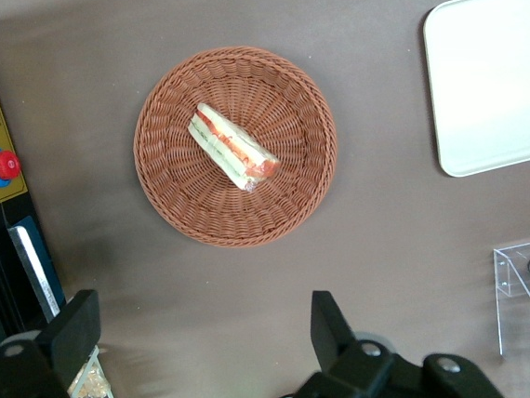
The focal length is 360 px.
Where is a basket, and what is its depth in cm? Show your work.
Position in the image: (166, 195)
Edges: (133, 146), (337, 146)
Size in the image = 337 − 133 = 204 px
True size ≈ 29.4 cm
Distance = focal length × true size / size in the image = 360 × 29.4 / 204 = 51.9 cm
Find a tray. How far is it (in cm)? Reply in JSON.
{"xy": [483, 82], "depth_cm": 54.7}
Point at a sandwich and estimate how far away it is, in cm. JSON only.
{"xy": [232, 146], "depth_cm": 47.3}
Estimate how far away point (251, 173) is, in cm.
45.5
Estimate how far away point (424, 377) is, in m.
0.097
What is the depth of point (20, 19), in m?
0.530
